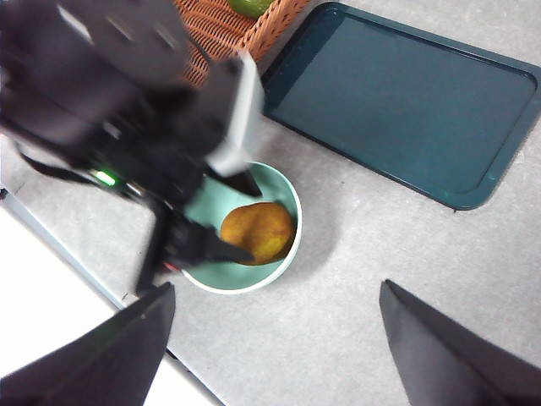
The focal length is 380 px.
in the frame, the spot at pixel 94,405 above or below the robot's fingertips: below
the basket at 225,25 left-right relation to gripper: left
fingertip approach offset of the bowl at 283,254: 0.197 meters
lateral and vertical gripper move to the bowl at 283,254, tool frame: right by 0.005 meters, down by 0.095 meters
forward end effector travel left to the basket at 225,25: 0.428 meters
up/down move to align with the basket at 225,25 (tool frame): up by 0.105 meters
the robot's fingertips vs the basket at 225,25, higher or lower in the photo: lower
